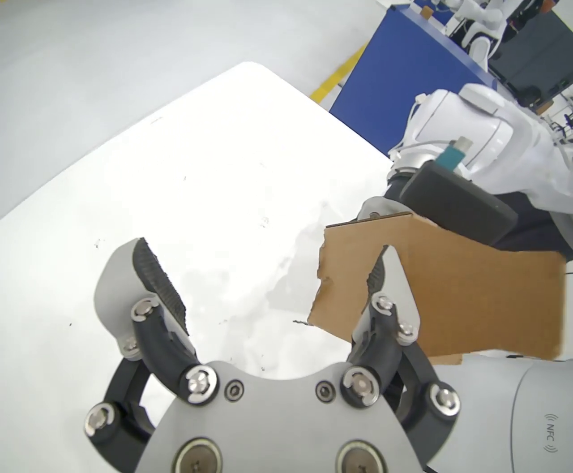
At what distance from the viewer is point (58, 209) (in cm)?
30.4

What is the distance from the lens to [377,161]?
587 mm

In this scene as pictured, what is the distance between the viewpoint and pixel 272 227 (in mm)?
412

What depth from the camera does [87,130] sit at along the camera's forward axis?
3.448ft

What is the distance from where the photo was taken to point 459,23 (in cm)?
142.4

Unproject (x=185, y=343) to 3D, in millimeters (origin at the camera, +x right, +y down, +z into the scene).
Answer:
(-35, 38, 78)

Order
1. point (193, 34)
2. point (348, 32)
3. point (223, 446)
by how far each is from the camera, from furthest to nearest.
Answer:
point (348, 32) > point (193, 34) > point (223, 446)

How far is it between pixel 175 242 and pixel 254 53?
6.855 ft

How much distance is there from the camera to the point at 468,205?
0.13 meters

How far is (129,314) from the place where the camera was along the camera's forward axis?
80 mm

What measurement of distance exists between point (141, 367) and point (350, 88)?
153.6 cm

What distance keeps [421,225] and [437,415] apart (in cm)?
10.2

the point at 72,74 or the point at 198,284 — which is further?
the point at 72,74

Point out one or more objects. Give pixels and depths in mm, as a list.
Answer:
- blue cabinet (394, 77): 1044 mm

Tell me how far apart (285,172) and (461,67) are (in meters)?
1.09

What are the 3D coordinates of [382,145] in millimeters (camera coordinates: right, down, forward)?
(643, -593, 1305)

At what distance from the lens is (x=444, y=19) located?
5.664 ft

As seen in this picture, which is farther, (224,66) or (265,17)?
(265,17)
